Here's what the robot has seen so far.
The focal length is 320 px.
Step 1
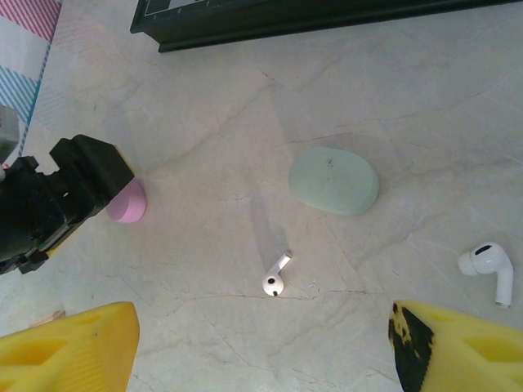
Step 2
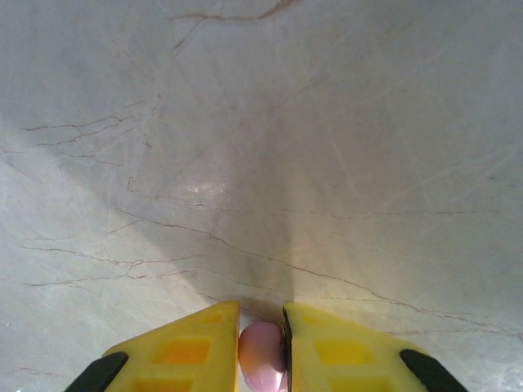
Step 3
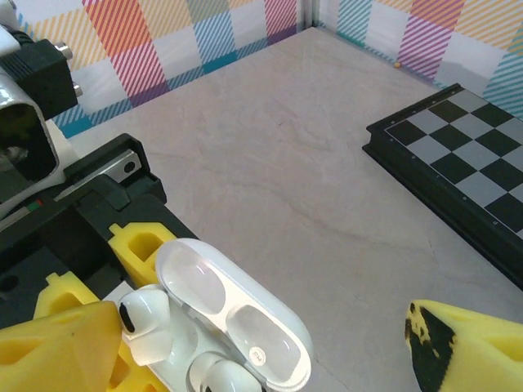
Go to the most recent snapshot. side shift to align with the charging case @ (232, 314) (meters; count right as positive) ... -0.01
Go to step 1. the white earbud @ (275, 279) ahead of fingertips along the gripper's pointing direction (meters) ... 0.11
